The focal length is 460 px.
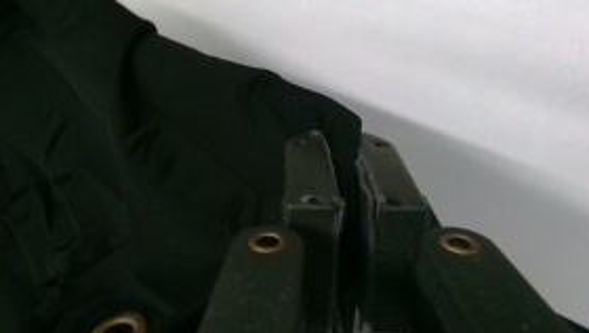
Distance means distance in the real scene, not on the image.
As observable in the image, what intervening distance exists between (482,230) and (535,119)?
0.05 meters

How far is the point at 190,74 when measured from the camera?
160 millimetres

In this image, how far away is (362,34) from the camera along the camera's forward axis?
215 mm

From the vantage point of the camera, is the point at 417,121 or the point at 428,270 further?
the point at 417,121

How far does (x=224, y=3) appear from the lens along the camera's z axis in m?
0.27

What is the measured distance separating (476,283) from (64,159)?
18.9 cm

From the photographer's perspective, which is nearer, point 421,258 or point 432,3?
point 421,258

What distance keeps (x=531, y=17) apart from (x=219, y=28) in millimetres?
159

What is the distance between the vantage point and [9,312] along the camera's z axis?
0.20 m

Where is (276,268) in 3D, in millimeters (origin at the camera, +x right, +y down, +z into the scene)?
(-3, 14, 65)

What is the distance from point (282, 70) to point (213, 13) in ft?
0.24

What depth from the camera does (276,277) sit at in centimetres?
6.4

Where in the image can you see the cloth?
(87,175)

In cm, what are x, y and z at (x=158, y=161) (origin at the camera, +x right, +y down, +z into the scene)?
(-4.8, -0.2, 16.2)

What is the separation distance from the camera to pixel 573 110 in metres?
0.16

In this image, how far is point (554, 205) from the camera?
0.492ft

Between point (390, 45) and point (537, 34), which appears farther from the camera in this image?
point (390, 45)

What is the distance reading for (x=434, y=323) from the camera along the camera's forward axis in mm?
62
